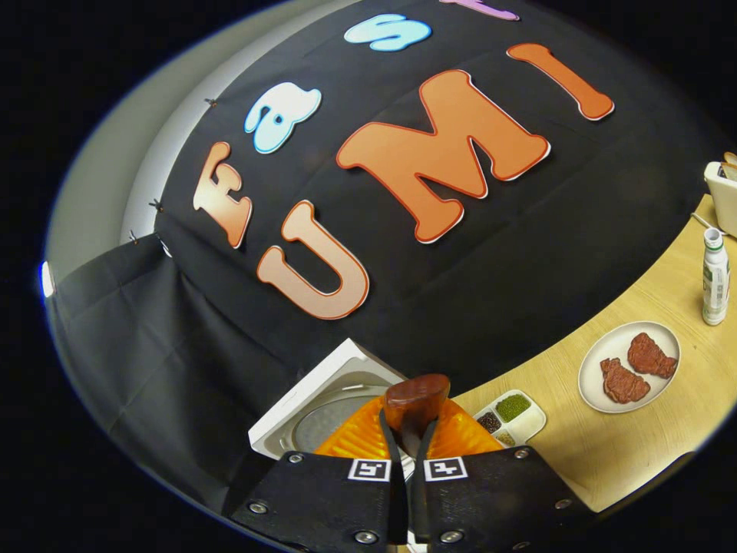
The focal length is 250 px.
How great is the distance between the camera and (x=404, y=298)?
23.57 inches

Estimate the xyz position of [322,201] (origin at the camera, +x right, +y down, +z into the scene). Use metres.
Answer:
(-0.115, -0.202, 0.560)

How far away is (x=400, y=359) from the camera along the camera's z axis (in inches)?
26.94

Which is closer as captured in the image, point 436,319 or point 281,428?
point 281,428

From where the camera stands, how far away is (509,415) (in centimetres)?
38.1

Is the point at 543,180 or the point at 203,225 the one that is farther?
the point at 203,225

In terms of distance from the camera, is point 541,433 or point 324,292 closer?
point 541,433

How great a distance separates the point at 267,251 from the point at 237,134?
444 millimetres

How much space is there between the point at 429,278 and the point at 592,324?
42.5 centimetres

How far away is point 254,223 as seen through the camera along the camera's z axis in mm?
656

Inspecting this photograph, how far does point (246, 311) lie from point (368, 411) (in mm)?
838

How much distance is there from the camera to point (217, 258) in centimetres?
78.0

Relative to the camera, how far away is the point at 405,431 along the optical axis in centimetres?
9.2

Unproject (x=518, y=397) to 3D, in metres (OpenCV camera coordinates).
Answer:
(0.319, 0.304, 0.405)

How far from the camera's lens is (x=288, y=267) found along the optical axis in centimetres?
68.1

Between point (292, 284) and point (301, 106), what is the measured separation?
571 millimetres

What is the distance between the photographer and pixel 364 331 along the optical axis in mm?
682

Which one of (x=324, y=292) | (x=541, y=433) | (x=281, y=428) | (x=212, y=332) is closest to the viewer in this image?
(x=281, y=428)

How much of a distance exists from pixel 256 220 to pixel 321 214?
22.8 cm

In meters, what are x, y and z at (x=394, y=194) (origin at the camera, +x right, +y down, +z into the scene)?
(0.051, -0.199, 0.501)

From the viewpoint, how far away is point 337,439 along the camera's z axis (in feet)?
0.274

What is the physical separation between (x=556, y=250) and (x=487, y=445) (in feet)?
1.786

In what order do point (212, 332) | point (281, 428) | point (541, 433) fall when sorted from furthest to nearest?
1. point (212, 332)
2. point (541, 433)
3. point (281, 428)
